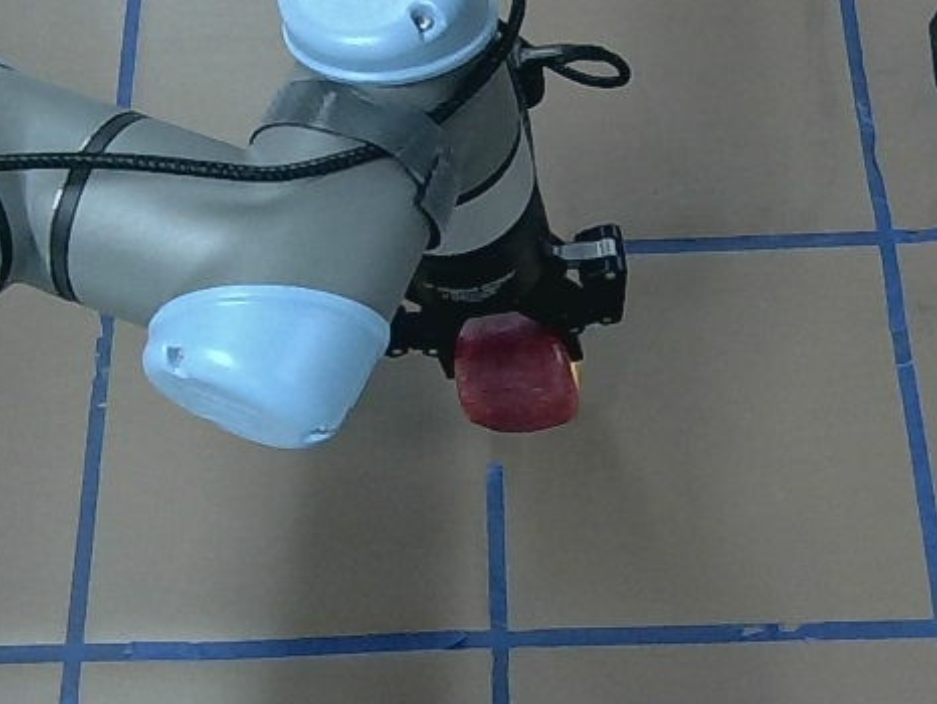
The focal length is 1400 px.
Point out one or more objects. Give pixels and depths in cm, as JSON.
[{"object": "red apple", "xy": [513, 373], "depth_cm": 75.3}]
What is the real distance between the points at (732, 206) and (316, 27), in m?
0.453
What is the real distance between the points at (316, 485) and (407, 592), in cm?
8.4
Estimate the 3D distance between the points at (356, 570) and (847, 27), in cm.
48.0
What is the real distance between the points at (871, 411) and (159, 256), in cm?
49.4
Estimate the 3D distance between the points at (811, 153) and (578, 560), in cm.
30.4
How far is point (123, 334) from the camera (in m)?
0.873
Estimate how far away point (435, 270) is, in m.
0.627
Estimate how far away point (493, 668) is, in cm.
77.6
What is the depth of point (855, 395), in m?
0.832
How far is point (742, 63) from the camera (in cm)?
93.4
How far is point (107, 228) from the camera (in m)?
0.491
